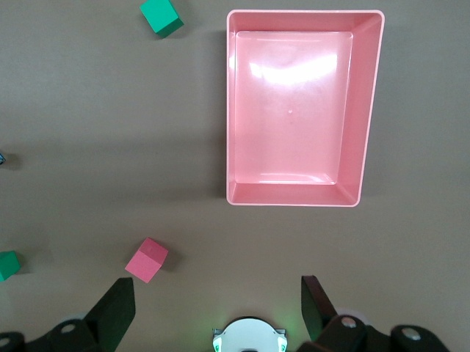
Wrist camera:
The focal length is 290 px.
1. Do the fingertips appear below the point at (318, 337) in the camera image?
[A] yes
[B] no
B
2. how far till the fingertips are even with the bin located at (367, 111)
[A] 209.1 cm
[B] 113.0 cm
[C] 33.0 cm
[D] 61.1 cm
C
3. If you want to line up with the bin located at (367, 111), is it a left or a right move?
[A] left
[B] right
B
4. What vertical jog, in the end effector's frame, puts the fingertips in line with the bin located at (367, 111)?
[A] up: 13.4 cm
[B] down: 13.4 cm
A
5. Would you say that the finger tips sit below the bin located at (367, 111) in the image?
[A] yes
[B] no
A
